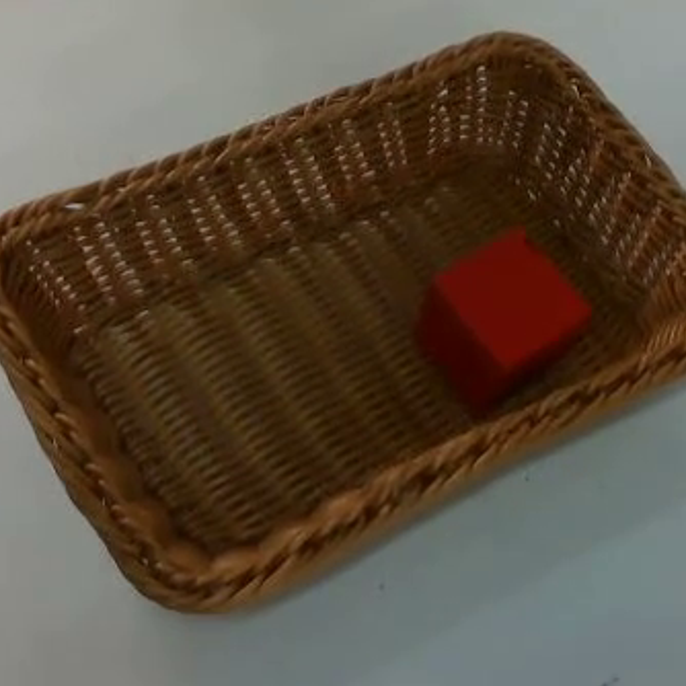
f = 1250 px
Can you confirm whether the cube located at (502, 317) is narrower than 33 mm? no
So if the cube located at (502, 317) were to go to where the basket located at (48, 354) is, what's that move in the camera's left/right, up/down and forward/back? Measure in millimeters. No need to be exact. 181 to the left, 16 down and 12 back
